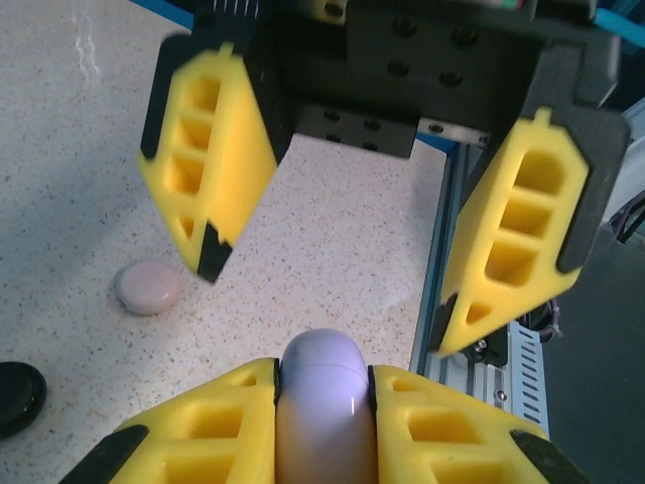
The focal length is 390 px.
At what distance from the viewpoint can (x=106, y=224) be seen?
366mm

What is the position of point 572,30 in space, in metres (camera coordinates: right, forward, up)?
(0.062, 0.095, 0.052)

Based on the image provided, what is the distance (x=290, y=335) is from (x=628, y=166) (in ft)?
1.00

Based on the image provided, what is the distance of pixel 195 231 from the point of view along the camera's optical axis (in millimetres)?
109

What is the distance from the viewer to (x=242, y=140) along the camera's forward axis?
0.12 meters

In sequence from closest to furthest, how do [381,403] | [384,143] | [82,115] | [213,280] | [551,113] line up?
1. [381,403]
2. [551,113]
3. [213,280]
4. [384,143]
5. [82,115]

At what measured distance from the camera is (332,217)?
18.23 inches

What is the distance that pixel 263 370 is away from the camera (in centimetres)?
8.3

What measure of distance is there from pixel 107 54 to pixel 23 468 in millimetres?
493

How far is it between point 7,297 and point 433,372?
36.6 cm

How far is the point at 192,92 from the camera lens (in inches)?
4.39

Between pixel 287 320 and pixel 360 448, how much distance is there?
29.7 cm

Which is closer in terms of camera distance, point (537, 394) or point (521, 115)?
point (521, 115)

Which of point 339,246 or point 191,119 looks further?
point 339,246

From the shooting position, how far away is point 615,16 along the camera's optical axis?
1.661 feet

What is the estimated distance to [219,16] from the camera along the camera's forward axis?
0.363 ft

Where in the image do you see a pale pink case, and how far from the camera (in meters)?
(148, 287), 0.319 meters

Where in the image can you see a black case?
[15,395]

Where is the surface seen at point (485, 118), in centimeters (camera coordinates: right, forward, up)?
(5.4, 12.9, 4.1)
